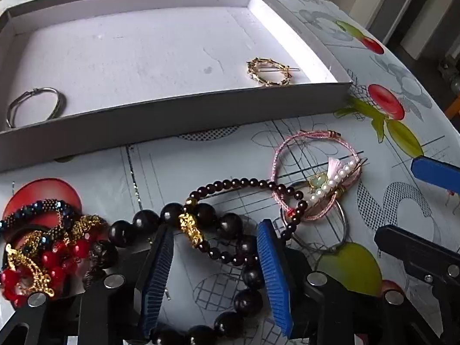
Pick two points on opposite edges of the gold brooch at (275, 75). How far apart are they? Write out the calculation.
Real size ≈ 4.1 cm
Opposite edges: (247, 65), (292, 81)
Size in the image = √((292 - 247)² + (81 - 65)²) = 48 px
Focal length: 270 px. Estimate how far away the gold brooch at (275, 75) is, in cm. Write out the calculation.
Depth = focal length × real size / size in the image = 270 × 4.1 / 48 = 23.1 cm
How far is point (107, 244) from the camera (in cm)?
11.8
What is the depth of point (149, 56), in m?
0.212
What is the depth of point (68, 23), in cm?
22.8
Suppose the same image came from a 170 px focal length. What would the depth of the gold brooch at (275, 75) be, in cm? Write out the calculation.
Depth = focal length × real size / size in the image = 170 × 4.1 / 48 = 14.5 cm
